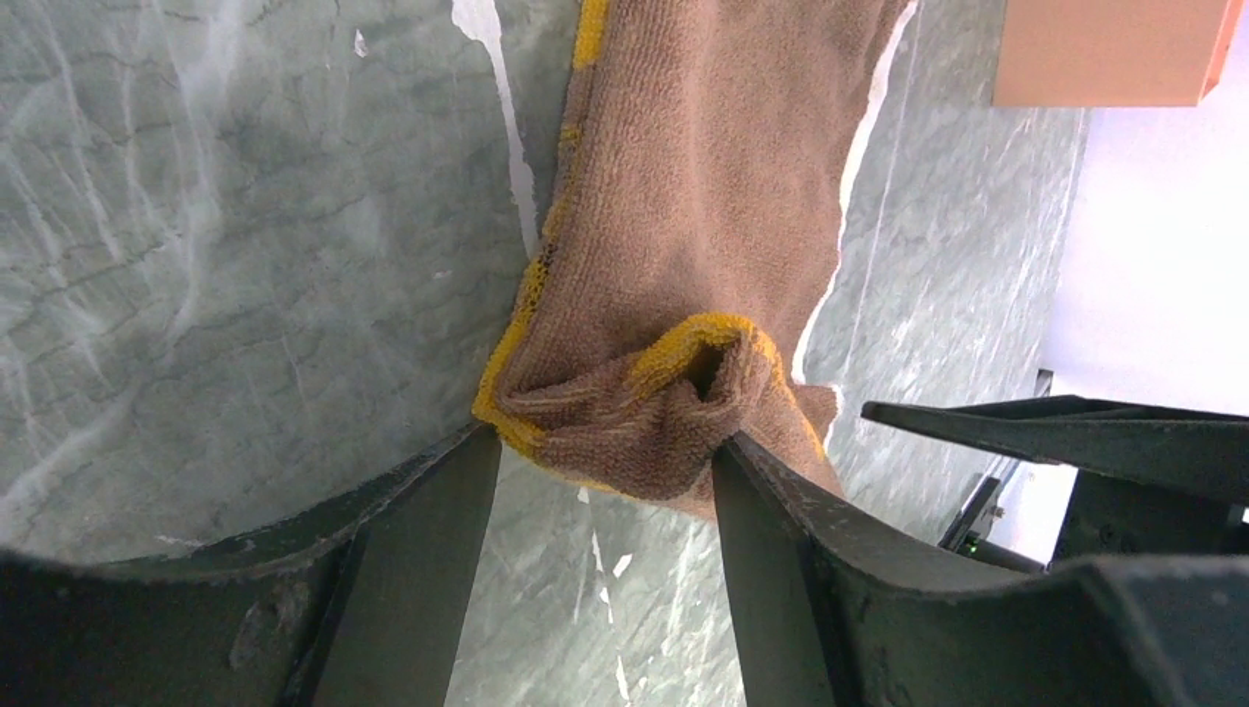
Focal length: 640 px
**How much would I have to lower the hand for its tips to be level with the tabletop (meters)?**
about 0.021 m

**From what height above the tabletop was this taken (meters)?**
about 0.119 m

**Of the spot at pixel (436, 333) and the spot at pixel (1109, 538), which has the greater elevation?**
the spot at pixel (1109, 538)

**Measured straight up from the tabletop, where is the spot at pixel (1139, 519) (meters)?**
about 0.118 m

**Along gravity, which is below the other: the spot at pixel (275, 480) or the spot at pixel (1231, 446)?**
the spot at pixel (275, 480)

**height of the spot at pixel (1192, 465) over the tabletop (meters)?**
about 0.124 m

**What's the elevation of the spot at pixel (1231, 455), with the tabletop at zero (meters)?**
about 0.130 m

